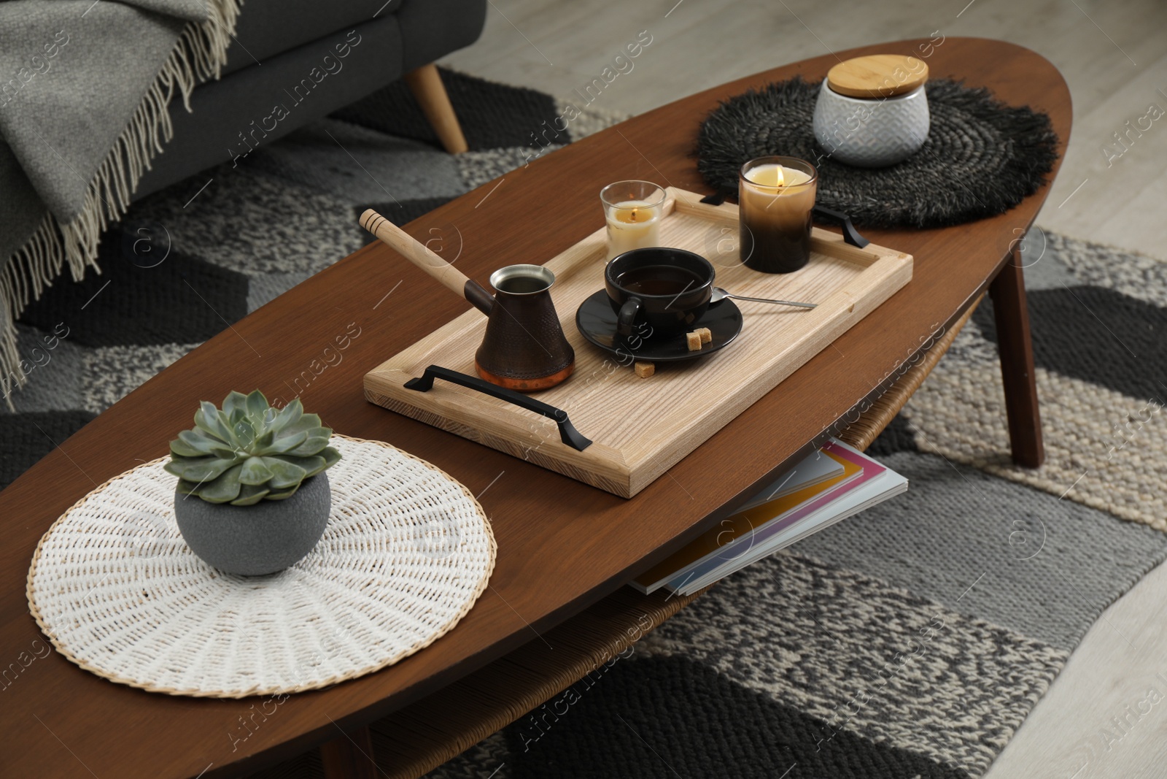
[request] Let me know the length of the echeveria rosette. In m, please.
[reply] 0.12 m.
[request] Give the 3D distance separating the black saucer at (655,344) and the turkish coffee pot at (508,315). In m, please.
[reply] 0.15 m.
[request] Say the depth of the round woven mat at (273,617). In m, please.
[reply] 1.32 m.
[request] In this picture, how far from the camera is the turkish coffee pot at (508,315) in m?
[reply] 1.48 m.
